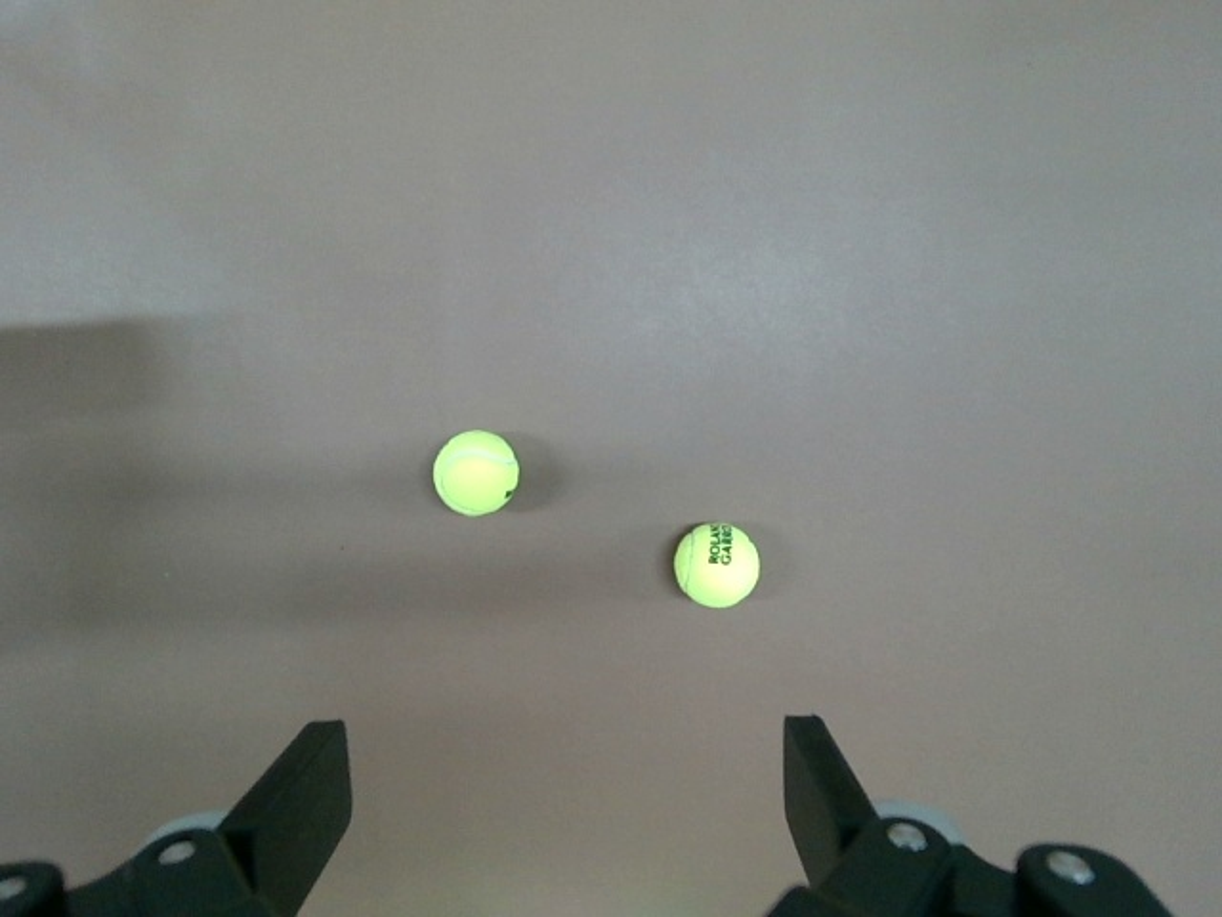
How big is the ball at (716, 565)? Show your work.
Real size ≈ 6.7 cm
Opposite edges: (674, 565), (758, 565)
Size in the image = 758 - 674 = 84 px
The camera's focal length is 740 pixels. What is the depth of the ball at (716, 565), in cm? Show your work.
Distance from the camera = focal length · real size / size in the image = 740 · 6.7 / 84 = 59.0 cm
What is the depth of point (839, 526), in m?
0.64
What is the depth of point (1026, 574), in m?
0.64
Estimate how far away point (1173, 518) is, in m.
0.63
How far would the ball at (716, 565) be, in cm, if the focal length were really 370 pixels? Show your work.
Distance from the camera = focal length · real size / size in the image = 370 · 6.7 / 84 = 29.5 cm
